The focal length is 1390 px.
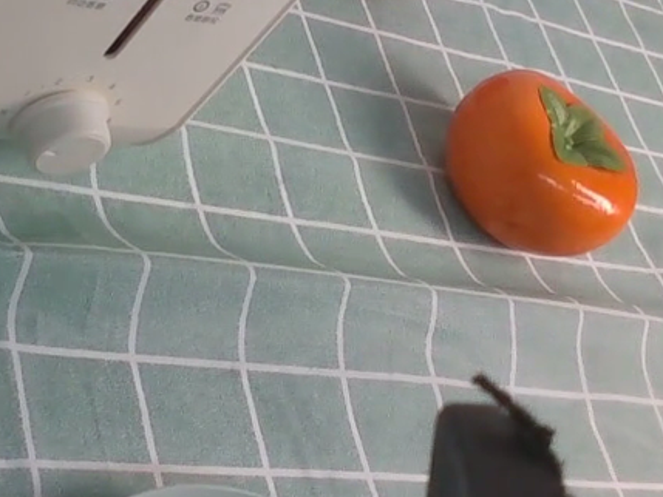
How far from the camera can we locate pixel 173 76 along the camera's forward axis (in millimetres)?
449

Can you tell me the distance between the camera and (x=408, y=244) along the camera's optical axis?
24.68 inches

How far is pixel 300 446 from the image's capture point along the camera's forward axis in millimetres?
510

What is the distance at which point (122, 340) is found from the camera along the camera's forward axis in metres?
0.465

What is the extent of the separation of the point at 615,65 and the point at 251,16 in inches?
19.01

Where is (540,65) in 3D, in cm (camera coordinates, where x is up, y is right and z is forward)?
(10.3, 11.5, 80.3)

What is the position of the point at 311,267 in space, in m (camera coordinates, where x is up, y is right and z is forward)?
(-0.008, -0.008, 0.568)

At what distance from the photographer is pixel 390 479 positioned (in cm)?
53.9

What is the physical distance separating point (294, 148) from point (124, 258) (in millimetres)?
142

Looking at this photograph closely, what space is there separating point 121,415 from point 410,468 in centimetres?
14.2

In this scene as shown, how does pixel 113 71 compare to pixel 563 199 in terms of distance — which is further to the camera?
pixel 563 199

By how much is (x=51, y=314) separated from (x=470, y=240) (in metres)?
0.265

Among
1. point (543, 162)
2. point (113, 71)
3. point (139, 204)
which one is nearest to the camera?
point (113, 71)

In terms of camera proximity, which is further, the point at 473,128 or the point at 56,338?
the point at 473,128

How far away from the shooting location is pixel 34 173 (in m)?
0.476

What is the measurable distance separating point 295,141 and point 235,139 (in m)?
0.039

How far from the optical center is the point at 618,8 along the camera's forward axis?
3.030ft

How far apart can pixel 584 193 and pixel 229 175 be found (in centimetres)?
15.9

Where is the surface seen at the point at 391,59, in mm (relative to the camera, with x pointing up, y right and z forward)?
(93, 30, 694)

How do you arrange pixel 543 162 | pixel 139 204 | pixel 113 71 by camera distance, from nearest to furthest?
pixel 113 71
pixel 139 204
pixel 543 162

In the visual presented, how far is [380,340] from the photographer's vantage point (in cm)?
57.1

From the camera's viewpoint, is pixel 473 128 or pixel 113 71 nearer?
pixel 113 71

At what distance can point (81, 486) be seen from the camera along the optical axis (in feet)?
1.399
